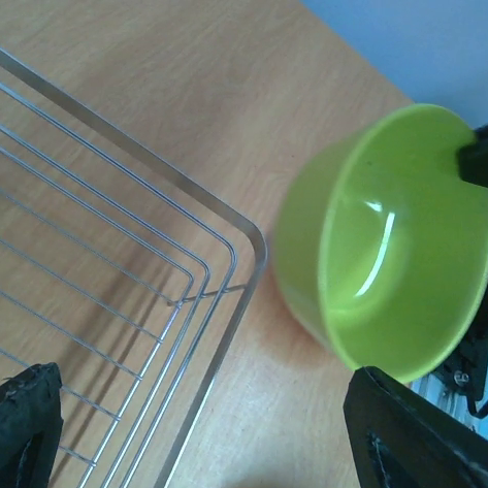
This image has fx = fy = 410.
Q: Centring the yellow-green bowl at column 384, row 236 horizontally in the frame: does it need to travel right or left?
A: Left.
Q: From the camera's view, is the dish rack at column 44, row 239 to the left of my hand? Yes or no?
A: Yes.
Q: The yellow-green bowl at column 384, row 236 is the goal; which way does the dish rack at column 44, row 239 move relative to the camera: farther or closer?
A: Closer.
